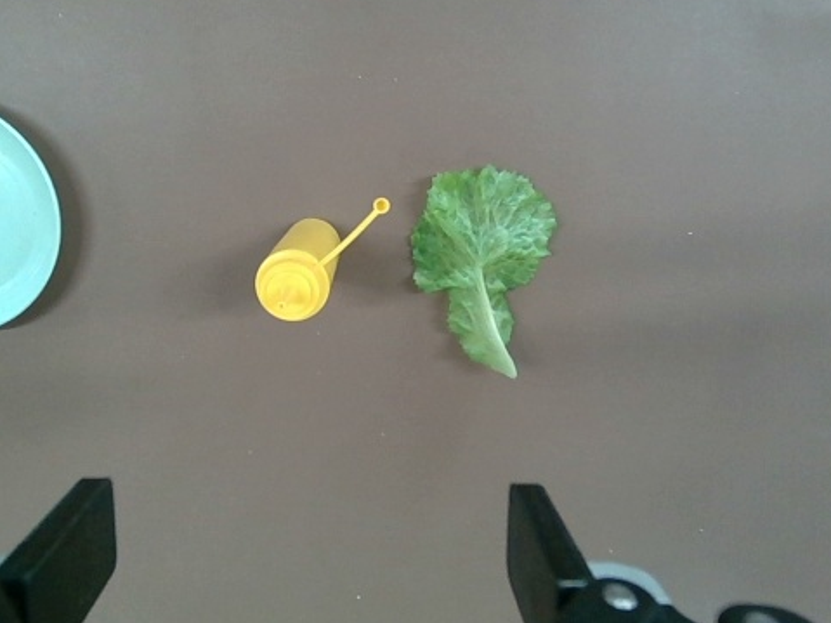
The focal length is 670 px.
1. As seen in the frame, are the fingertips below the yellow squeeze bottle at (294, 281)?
Yes.
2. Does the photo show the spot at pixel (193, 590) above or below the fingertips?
Below.
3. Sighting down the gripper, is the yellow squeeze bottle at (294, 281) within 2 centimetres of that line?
No.
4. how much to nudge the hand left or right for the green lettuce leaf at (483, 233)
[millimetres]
113 millimetres right.
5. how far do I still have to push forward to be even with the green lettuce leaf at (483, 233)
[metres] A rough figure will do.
~0.39 metres.
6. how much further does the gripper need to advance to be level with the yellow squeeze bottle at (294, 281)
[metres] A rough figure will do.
~0.26 metres.
